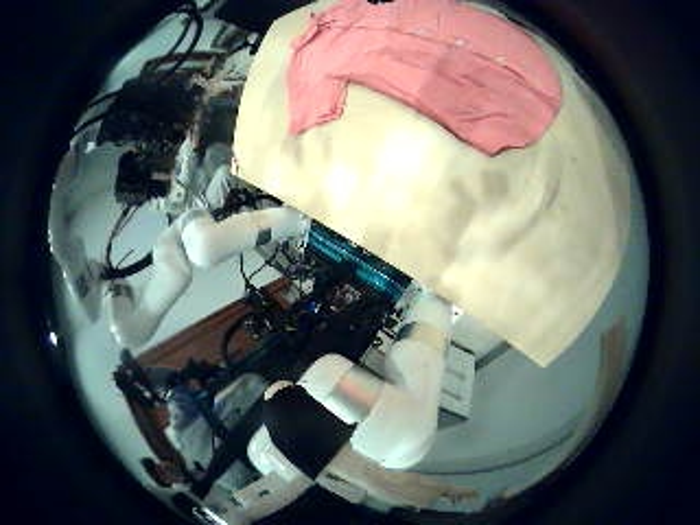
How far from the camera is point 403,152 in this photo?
0.24m

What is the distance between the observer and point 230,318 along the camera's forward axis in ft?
4.18

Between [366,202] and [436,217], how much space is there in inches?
5.34

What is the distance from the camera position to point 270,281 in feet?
5.89

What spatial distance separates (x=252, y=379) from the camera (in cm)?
47.8

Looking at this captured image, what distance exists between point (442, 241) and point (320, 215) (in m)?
0.28

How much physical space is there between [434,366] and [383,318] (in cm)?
28.9

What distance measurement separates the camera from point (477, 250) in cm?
22.8

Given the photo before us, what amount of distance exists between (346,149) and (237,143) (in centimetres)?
54.4

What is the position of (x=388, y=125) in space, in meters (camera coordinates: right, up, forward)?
(0.077, 0.234, 0.236)

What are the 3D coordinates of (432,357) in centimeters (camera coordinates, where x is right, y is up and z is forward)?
(12.0, -13.7, 18.9)

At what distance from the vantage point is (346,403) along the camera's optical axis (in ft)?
0.47

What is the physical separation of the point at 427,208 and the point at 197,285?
199.3 cm

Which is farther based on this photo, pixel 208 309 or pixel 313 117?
pixel 208 309

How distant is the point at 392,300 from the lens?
0.41m

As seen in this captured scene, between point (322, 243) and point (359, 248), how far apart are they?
12.1 centimetres

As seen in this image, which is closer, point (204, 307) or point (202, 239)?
point (202, 239)

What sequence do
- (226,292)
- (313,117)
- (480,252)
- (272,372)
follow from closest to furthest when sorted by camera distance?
(480,252) < (313,117) < (272,372) < (226,292)

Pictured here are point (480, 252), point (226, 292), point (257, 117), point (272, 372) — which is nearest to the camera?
point (480, 252)

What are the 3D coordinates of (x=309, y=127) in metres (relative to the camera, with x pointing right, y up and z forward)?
(-0.083, 0.307, 0.321)

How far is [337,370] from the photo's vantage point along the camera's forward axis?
174 millimetres

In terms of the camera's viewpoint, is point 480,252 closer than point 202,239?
Yes

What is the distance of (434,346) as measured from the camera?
0.20 metres
